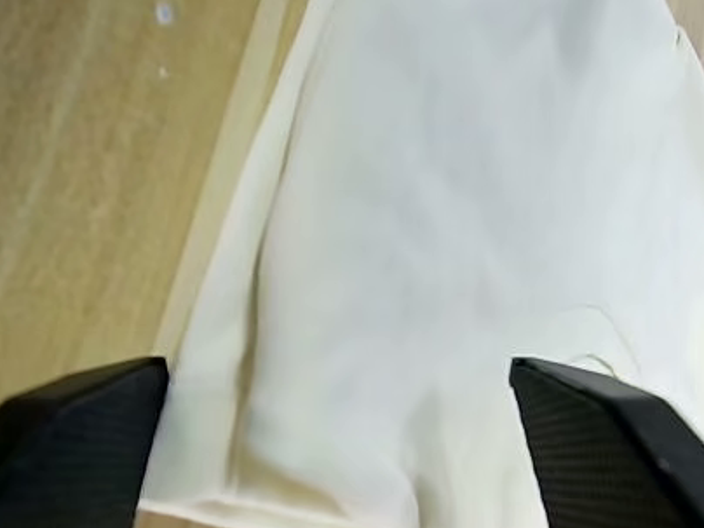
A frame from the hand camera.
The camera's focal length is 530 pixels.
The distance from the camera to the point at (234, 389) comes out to 9.6 centimeters.
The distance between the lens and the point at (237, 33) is 12.4 centimeters.
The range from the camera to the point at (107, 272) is 9.8 centimeters.
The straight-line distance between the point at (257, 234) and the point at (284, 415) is 3.4 centimeters.
